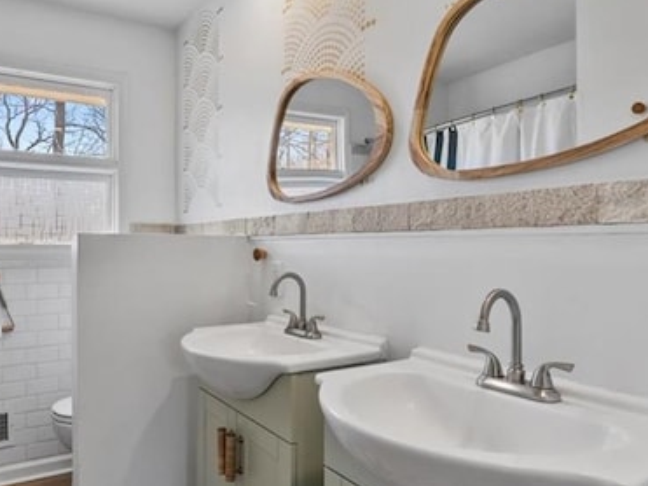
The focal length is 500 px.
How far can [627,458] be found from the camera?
2.67ft

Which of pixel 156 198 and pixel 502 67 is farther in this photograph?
pixel 156 198

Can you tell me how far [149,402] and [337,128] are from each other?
1.29 metres

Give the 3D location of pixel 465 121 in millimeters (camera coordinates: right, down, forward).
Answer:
(363, -324, 1388)

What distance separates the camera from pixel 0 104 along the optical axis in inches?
97.5

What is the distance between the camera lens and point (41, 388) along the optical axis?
250 centimetres

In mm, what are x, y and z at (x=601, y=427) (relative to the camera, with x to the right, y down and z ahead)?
(491, 333, 986)

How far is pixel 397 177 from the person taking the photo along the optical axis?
1.58m

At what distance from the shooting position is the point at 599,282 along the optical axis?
3.69 ft

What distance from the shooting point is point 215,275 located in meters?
2.10

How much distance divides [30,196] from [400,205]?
2.11 m

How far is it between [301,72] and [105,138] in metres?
1.46

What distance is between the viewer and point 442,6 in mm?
1452

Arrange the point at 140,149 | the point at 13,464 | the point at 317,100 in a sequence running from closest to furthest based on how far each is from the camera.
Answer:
the point at 317,100 < the point at 13,464 < the point at 140,149

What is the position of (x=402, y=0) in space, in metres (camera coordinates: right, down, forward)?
(0.23, -0.74, 1.56)

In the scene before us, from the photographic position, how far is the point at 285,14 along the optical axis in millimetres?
2068

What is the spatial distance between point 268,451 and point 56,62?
2391 millimetres

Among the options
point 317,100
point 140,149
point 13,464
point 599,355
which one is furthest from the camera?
point 140,149

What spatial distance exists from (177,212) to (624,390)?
8.22 feet

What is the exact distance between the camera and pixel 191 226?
2835mm

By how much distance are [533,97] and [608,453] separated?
78 cm

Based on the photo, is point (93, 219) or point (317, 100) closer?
point (317, 100)

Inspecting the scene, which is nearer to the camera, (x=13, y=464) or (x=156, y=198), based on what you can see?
(x=13, y=464)
